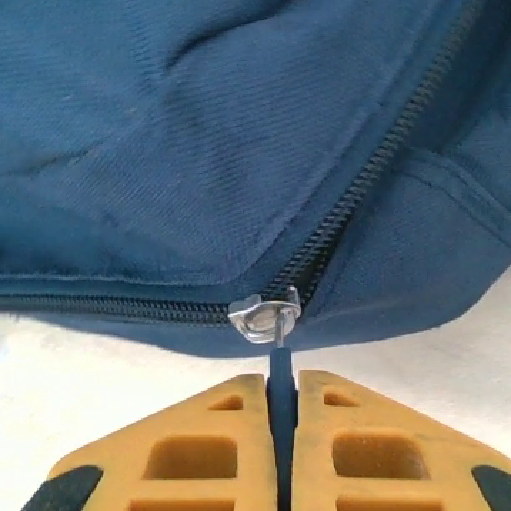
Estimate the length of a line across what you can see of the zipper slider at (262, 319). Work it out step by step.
Physical size ≈ 1.3 cm
Opposite edges: (235, 325), (302, 311)
Size in pixels = √((302 − 235)² + (325 − 311)²) = 68 px
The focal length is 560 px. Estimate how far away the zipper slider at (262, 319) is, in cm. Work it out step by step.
Distance = focal length × physical size / size in pixels = 560 × 1.3 / 68 = 10.7 cm
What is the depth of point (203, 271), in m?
0.112
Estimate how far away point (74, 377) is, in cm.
22.9
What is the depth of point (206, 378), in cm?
21.4
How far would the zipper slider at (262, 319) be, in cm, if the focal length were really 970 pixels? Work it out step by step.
Distance = focal length × physical size / size in pixels = 970 × 1.3 / 68 = 18.5 cm
